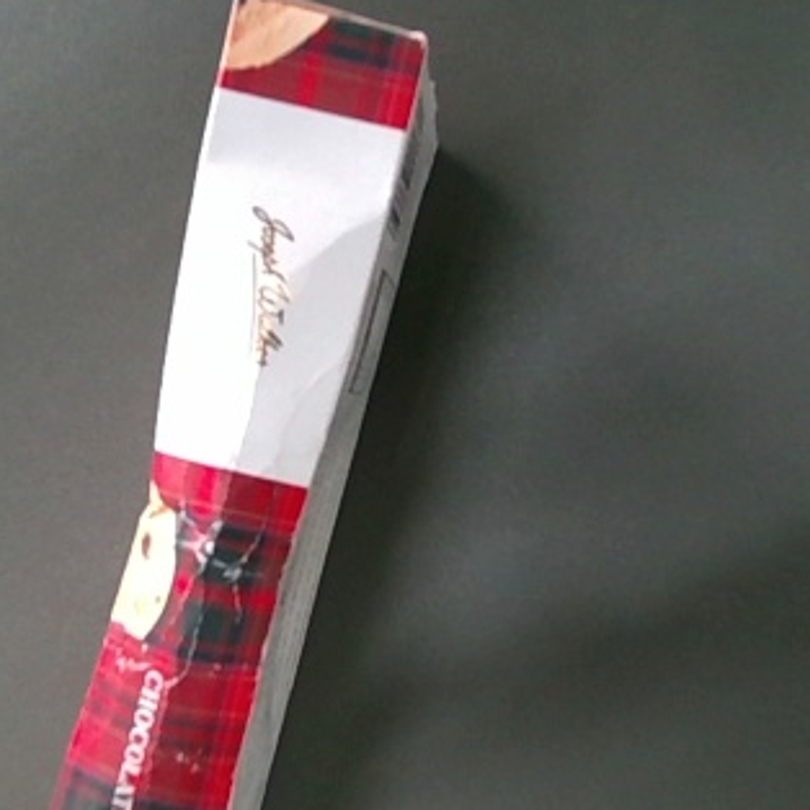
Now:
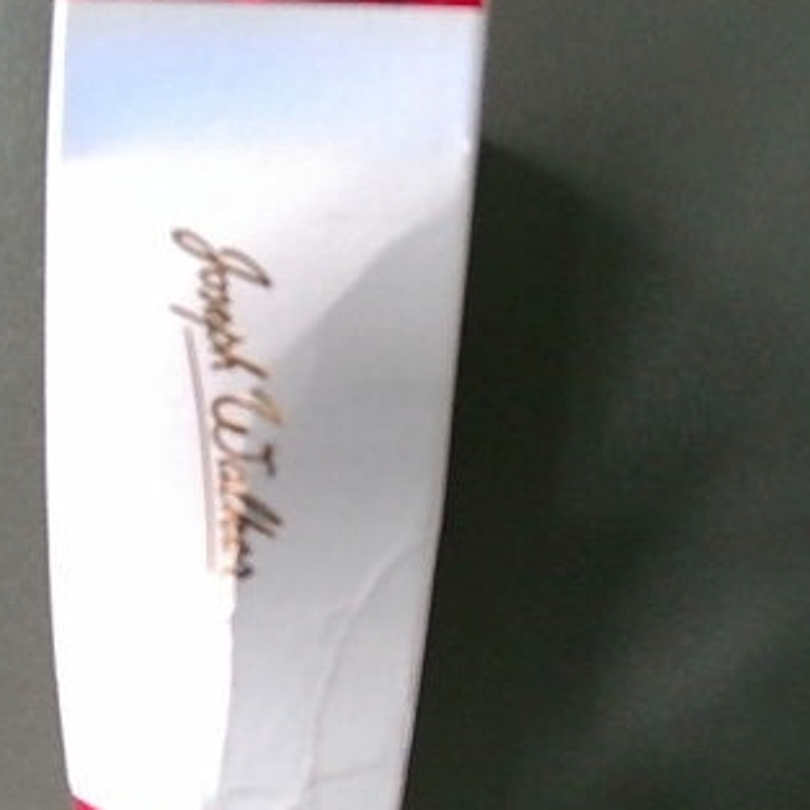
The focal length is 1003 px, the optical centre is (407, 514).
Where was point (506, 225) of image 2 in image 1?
[447, 204]
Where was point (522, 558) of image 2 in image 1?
[435, 410]
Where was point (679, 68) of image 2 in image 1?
[561, 118]
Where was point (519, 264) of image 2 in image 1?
[452, 230]
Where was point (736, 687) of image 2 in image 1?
[552, 497]
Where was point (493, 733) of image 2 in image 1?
[408, 513]
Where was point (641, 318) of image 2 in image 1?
[521, 272]
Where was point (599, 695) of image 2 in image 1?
[473, 495]
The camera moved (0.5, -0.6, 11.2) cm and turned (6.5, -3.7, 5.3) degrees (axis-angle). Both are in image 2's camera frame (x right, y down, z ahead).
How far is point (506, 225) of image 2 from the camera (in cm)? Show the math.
Match in image 1: (447, 204)
Lens distortion: small
Without the rotation = (447, 204) rotated by (-6.5, 3.7, -5.3) degrees = (487, 319)
Parallax in y = 319 - 225 = 94 px
Pixels from centre = 319 - 514 = -195 px
Depth = (focal length × move down - pixels from centre × move ahead) / parallax = (1003 × (-0.6) - (-195) × 11.2) / 94 = (-601.8 - (-2184)) / 94 = 1582.2 / 94 = 16.8 cm
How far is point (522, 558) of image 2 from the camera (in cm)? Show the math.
Match in image 1: (435, 410)
Lens distortion: small
Without the rotation = (435, 410) rotated by (-6.5, 3.7, -5.3) degrees = (495, 519)
Parallax in y = 519 - 558 = -39 px
Pixels from centre = 519 - 514 = 5 px
Depth = (focal length × move down - pixels from centre × move ahead) / parallax = (1003 × (-0.6) - 5 × 11.2) / (-39) = (-601.8 - 56) / (-39) = -657.8 / (-39) = 16.9 cm
